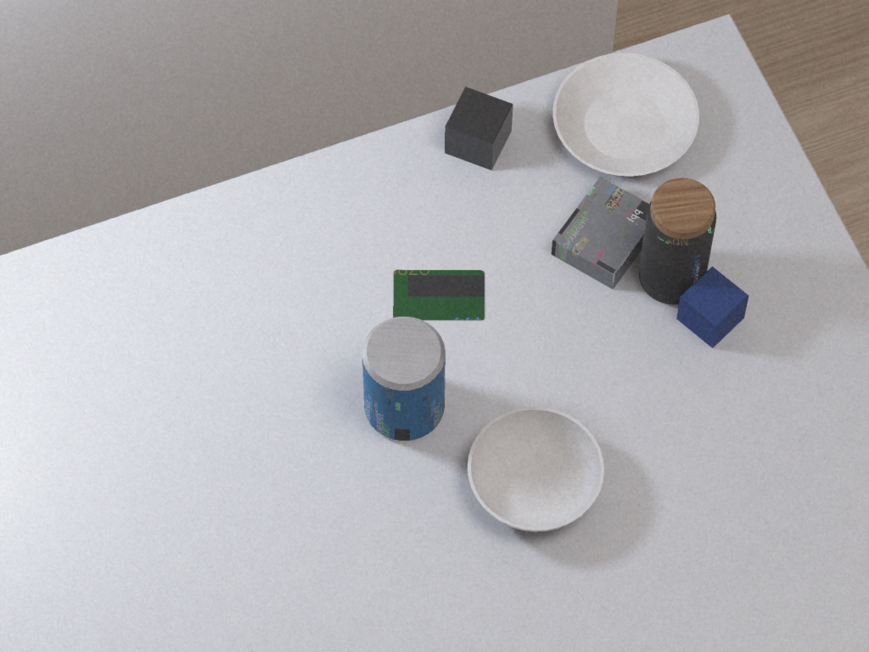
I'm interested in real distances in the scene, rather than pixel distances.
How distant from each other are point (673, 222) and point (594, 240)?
133 millimetres

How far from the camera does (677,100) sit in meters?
2.701

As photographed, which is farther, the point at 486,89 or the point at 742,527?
the point at 486,89

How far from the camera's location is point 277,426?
8.351ft

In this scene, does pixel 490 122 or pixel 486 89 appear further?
pixel 486 89

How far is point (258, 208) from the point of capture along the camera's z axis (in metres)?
2.657

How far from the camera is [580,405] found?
255.7 centimetres

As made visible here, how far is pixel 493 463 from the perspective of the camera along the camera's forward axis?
252.0 cm

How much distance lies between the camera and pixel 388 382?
2445 mm

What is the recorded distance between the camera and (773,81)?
12.088 ft

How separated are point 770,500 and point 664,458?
0.103 m

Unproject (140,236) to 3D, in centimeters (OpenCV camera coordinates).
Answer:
(-28.0, -8.5, 264.2)

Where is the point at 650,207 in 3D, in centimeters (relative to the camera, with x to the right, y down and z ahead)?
(19.6, -10.8, 252.2)

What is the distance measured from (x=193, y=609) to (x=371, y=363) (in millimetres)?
269

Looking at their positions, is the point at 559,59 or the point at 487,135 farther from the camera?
the point at 559,59

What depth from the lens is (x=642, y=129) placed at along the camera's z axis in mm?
2697

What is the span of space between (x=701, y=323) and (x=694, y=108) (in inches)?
9.46

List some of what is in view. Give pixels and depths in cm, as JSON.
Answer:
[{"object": "jar", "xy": [676, 238], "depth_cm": 250.4}, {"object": "can", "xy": [404, 378], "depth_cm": 244.6}]
